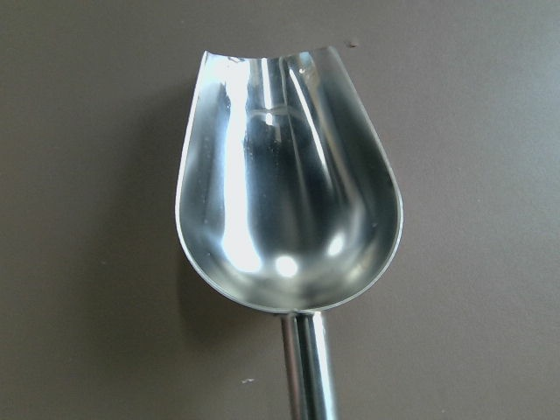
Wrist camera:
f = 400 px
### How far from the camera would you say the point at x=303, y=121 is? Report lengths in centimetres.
21.5 centimetres

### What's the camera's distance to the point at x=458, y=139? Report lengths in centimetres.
23.2 centimetres

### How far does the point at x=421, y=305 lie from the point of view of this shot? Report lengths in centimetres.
21.0 centimetres

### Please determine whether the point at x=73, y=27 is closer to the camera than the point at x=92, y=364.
No

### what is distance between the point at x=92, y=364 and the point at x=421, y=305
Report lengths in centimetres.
16.6 centimetres

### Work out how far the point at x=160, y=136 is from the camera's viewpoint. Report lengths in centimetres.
22.0 centimetres

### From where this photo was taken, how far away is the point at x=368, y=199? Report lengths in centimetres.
20.0 centimetres

